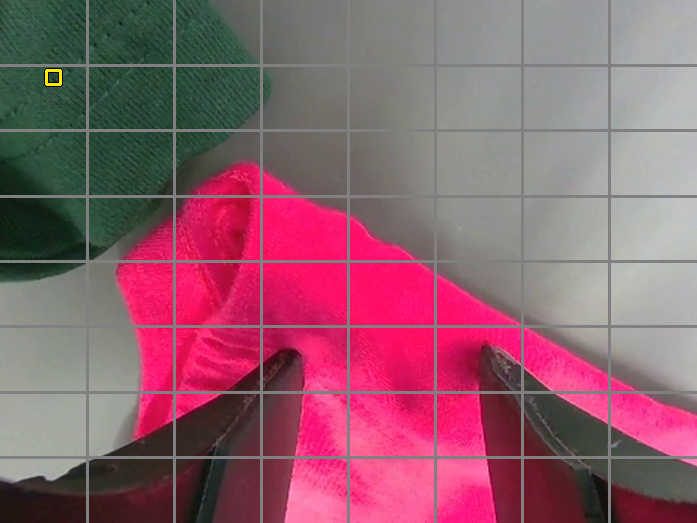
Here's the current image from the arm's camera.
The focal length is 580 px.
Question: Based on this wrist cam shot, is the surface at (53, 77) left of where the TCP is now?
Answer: yes

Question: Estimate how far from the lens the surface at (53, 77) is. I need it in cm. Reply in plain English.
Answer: From where the picture was taken, the surface at (53, 77) is about 8.5 centimetres away.

